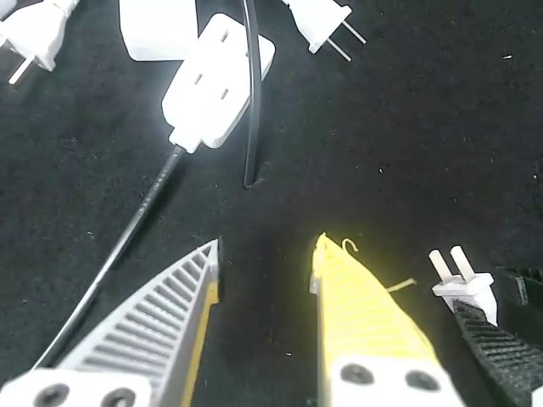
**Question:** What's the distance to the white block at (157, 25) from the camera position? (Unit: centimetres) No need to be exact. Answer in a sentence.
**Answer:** The depth is 15 centimeters.

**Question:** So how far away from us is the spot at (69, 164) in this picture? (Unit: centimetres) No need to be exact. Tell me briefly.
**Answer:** Looks like 16 centimeters.

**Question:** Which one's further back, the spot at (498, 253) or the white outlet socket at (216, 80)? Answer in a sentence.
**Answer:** The spot at (498, 253) is further away.

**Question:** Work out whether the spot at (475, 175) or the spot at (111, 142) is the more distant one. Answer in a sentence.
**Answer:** That would be the spot at (475, 175).

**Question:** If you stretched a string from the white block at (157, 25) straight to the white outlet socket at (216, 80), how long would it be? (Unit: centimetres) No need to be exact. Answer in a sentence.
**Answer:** I'd say 3 centimeters.

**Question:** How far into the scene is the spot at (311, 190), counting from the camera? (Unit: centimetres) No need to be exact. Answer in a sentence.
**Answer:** The camera is 17 centimeters from the spot at (311, 190).

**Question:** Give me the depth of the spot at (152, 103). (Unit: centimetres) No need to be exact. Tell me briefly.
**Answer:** 16 centimeters, roughly.

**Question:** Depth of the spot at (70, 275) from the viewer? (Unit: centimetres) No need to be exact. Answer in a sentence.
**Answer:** The depth is 15 centimeters.

